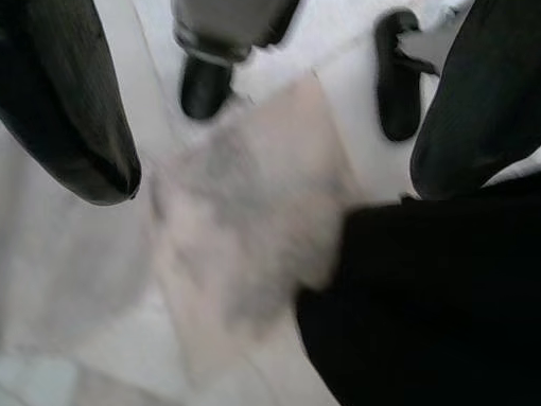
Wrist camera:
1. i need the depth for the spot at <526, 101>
Approx. 68 mm.
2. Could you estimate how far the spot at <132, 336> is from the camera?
Approx. 628 mm.
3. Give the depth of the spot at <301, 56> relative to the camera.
Approx. 638 mm.
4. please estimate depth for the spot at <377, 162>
Approx. 662 mm.
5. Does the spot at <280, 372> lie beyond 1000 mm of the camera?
No.
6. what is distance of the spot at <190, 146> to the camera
Approx. 625 mm.
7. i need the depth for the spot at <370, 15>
Approx. 644 mm.
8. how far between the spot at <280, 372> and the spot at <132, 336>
Approx. 242 mm.
